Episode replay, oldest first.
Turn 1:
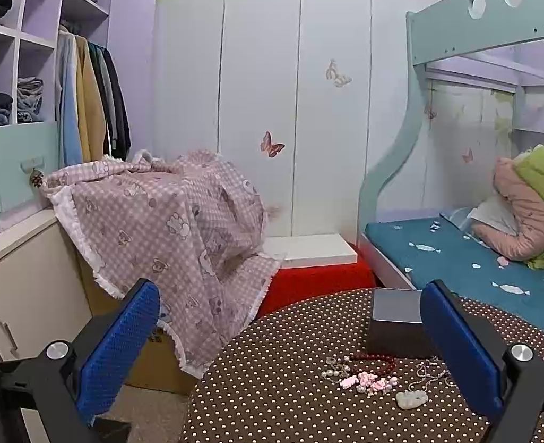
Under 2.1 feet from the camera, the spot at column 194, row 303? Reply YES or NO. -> NO
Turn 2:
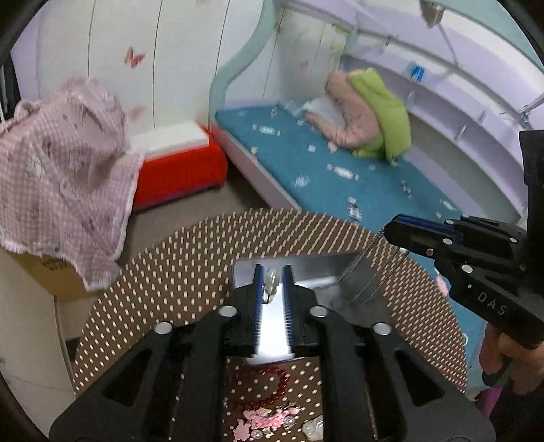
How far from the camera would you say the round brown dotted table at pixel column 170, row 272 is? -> Depth: 0.7 feet.
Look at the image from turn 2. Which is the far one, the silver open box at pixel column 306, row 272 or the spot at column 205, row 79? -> The spot at column 205, row 79 is farther.
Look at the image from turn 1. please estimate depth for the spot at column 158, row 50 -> That's 4.6 feet.
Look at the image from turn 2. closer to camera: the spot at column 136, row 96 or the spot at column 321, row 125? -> I'd say the spot at column 136, row 96.
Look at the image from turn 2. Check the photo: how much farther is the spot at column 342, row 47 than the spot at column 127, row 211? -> 1.6 feet, approximately.
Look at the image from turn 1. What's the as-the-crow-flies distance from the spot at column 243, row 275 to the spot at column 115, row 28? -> I get 4.4 feet.
